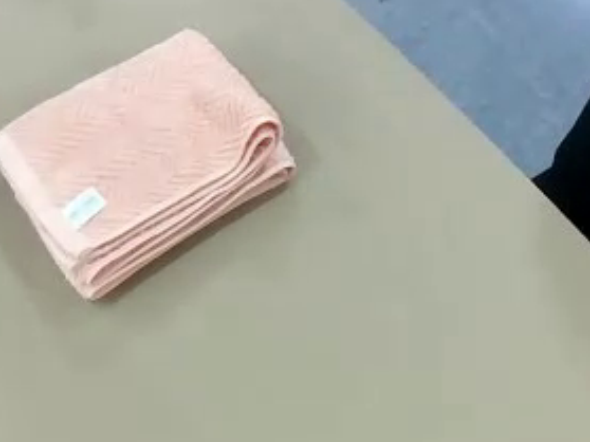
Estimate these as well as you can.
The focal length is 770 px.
(1) In this picture, how far from the camera is the towel at (142, 155)?
[A] 44.3 cm
[B] 70.2 cm
Solution: B
(2) I need to know which of the surface at (318, 62) and the surface at (402, 333) is farther from the camera.
[A] the surface at (318, 62)
[B] the surface at (402, 333)
Solution: A
(3) From the towel at (142, 155), how far is the surface at (223, 330)?
[A] 34.9 cm
[B] 17.9 cm
Solution: B
(4) Give the depth of the surface at (254, 155) relative to the camera.
[A] 34.1 cm
[B] 70.5 cm
Solution: B
